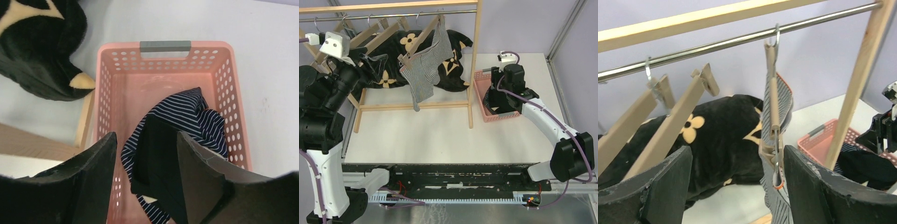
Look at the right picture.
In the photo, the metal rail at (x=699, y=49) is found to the left of the gripper.
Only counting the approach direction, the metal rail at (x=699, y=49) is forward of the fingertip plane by 13 centimetres.
